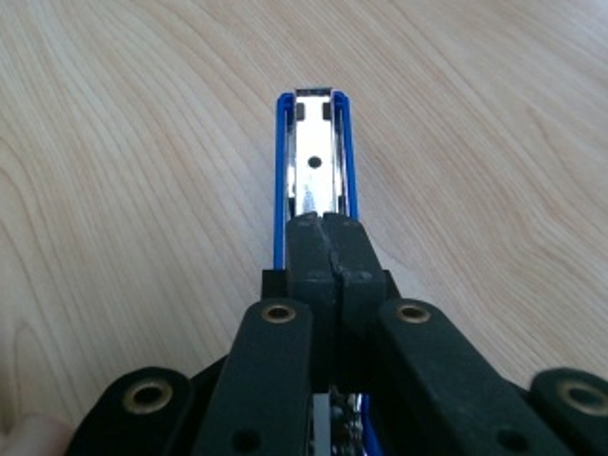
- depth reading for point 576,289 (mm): 150
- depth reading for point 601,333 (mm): 143
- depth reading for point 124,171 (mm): 174
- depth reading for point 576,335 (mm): 142
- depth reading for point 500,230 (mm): 161
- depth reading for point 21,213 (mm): 164
